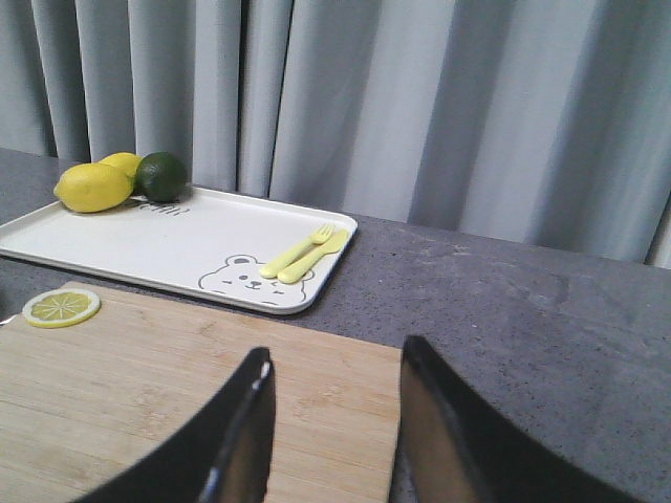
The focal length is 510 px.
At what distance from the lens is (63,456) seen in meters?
0.314

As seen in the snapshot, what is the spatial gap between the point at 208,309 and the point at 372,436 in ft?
0.649

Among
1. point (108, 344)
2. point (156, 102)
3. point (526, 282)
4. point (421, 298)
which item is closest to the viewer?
point (108, 344)

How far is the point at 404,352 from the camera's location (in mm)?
108

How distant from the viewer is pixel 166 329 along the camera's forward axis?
1.438 ft

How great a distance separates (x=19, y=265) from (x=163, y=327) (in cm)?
20.7

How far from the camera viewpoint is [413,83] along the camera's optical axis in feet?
2.319

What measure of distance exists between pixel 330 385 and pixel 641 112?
1.839ft

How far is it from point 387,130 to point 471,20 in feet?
0.590

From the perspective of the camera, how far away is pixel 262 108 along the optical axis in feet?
2.463

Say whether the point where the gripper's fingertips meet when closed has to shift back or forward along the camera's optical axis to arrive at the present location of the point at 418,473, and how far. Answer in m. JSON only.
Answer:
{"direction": "back", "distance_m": 0.018}

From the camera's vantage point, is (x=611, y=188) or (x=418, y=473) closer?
(x=418, y=473)

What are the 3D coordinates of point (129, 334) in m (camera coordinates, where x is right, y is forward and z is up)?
(-0.166, 0.426, -0.078)

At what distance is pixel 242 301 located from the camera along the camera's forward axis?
498mm

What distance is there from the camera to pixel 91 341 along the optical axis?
414mm

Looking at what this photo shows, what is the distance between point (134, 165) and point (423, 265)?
1.350 feet

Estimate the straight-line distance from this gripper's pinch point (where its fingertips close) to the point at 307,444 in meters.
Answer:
0.242

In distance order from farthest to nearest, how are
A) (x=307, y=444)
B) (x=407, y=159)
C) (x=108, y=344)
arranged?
(x=407, y=159), (x=108, y=344), (x=307, y=444)

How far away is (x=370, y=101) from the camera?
767 millimetres

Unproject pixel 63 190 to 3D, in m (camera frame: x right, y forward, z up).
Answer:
(-0.334, 0.646, 0.061)

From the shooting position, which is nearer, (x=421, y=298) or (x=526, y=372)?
(x=526, y=372)

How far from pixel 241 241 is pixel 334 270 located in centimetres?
12.7

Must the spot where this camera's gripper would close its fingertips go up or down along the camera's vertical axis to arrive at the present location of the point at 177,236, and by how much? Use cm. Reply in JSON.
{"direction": "up", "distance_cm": 3.6}

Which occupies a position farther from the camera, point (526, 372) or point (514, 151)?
point (514, 151)

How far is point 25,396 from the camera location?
35.5 cm

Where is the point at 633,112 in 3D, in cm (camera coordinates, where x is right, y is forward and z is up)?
(39.3, 67.9, 16.6)

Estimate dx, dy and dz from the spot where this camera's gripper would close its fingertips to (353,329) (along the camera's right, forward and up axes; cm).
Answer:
(1.8, 37.5, -5.4)
